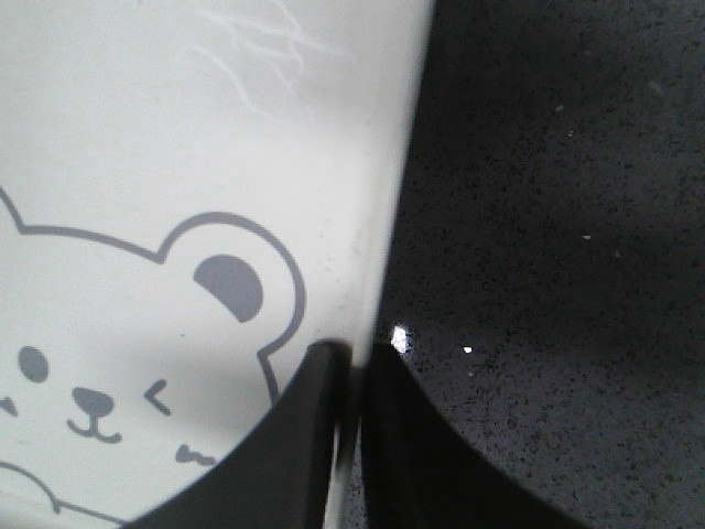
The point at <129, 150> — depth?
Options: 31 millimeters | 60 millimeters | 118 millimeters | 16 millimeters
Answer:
118 millimeters
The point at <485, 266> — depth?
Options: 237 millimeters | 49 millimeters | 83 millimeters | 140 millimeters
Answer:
237 millimeters
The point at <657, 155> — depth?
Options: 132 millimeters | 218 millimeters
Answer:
218 millimeters
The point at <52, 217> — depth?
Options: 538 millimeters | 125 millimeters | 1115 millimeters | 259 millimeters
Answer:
125 millimeters
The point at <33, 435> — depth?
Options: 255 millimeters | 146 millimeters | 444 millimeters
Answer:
146 millimeters
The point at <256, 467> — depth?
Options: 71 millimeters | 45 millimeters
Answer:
71 millimeters
